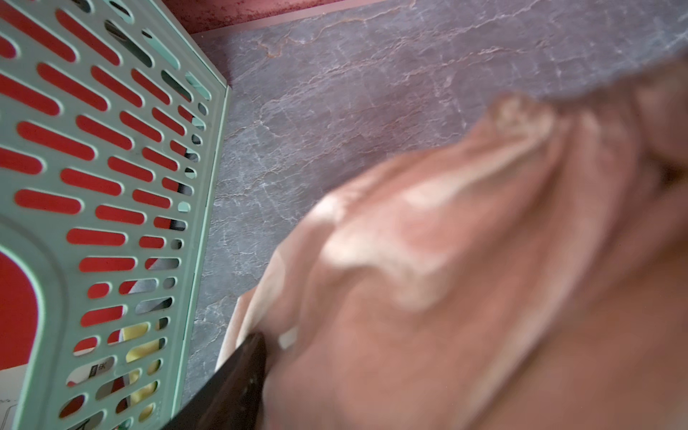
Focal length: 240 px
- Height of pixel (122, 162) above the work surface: 73 millimetres.
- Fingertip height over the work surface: 77 millimetres.
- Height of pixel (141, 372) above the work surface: 36 millimetres.
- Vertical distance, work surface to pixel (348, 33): 0 millimetres.
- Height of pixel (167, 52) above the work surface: 63 millimetres.
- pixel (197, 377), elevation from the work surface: 0 millimetres.
